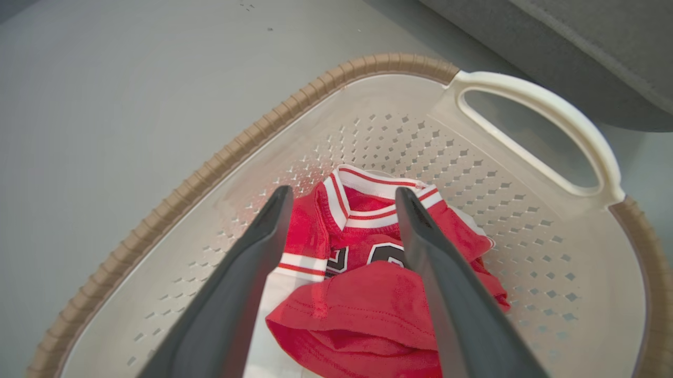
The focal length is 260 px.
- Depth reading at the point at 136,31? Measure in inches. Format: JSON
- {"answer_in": 13}
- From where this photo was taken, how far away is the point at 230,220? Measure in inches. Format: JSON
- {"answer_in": 6}
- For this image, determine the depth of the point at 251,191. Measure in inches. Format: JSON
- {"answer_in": 6}
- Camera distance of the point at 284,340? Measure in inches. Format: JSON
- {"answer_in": 7}
